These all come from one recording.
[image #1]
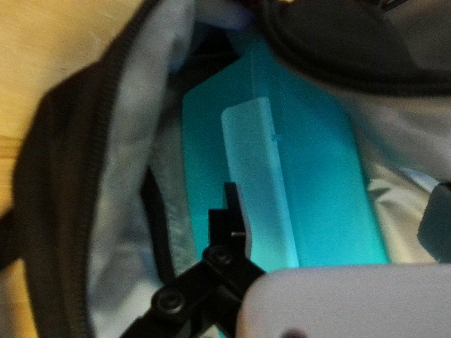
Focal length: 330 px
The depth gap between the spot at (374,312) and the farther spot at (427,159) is 8.0 cm.
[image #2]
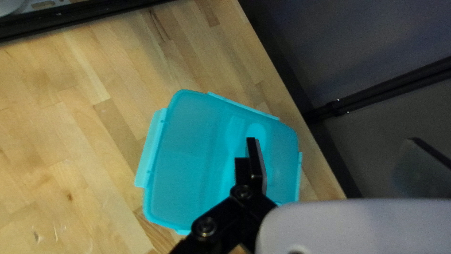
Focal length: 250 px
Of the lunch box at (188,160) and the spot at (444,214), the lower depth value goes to the spot at (444,214).
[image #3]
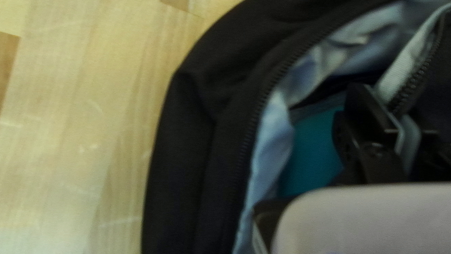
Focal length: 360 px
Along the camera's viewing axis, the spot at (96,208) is 20.9 cm out.
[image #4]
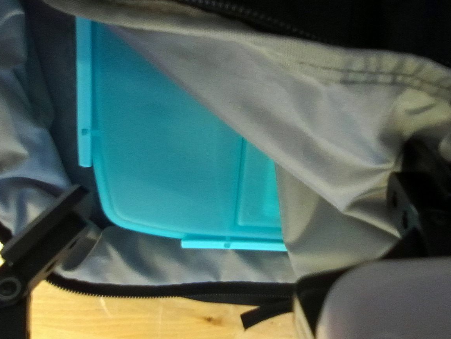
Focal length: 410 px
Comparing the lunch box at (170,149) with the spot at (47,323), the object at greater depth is the spot at (47,323).
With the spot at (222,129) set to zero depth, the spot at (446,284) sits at -15.6 cm.
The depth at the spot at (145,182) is 23.6 cm.
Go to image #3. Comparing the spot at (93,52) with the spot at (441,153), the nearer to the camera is the spot at (441,153).
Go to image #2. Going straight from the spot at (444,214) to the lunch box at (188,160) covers 27.2 cm.
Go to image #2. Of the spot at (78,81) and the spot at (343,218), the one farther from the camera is the spot at (78,81).
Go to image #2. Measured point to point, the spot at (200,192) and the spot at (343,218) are 26.2 cm apart.
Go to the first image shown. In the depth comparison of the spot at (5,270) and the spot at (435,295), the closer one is the spot at (435,295).
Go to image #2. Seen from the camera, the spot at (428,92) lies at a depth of 50.7 cm.
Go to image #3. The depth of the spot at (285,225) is 7.7 cm.
